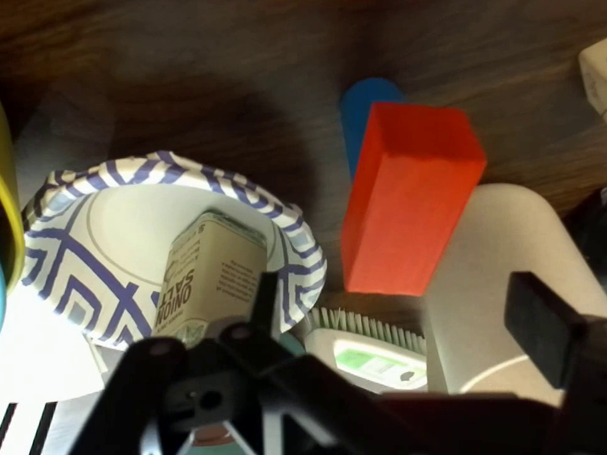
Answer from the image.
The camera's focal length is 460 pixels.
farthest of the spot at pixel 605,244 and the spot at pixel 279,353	the spot at pixel 605,244
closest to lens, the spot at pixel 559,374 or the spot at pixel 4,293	the spot at pixel 559,374
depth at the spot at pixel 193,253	228 mm
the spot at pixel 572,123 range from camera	213 mm
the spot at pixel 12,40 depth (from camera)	184 mm
